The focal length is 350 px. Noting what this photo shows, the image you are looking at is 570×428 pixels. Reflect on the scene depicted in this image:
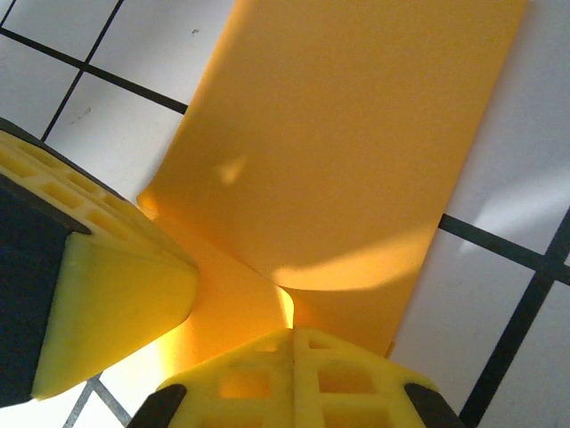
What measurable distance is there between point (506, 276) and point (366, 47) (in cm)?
7.7

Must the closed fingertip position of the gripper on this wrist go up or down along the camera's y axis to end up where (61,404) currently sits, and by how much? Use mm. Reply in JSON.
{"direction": "down", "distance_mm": 33}

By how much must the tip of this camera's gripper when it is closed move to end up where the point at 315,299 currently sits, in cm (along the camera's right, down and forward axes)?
(0.6, -1.2, 0.4)

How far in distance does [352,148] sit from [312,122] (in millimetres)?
16

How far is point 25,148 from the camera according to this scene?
0.092 meters

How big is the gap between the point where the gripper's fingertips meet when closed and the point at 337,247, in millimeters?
30

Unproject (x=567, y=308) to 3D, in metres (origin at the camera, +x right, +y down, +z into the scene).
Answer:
(0.061, 0.019, 0.075)

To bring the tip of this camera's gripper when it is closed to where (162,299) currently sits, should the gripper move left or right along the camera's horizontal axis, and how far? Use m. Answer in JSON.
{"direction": "left", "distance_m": 0.032}

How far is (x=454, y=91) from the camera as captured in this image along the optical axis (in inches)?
3.75

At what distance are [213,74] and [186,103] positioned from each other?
0.050 feet

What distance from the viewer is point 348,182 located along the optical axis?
0.332 ft

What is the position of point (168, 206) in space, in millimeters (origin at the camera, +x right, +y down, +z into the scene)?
(-42, -4, 126)

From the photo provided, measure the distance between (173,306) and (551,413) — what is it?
88 millimetres

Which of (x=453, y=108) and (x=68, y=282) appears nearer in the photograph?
(x=68, y=282)

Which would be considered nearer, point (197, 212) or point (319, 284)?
point (319, 284)

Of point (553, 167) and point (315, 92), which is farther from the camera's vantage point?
point (315, 92)

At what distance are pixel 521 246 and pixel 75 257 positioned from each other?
9.6 centimetres

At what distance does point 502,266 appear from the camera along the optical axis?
0.082 metres

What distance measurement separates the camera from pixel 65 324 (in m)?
0.067

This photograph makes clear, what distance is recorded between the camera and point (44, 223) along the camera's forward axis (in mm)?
62

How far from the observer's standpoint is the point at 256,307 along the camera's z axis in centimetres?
10.4

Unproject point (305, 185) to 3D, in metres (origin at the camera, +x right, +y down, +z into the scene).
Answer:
(0.006, -0.010, 0.107)

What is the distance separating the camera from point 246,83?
0.125m

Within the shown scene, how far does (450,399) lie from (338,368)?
0.031m

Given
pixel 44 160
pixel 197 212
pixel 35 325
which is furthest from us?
pixel 197 212

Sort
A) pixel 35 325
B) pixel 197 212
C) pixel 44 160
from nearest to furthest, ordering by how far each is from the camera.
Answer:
pixel 35 325, pixel 44 160, pixel 197 212

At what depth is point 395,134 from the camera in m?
0.099
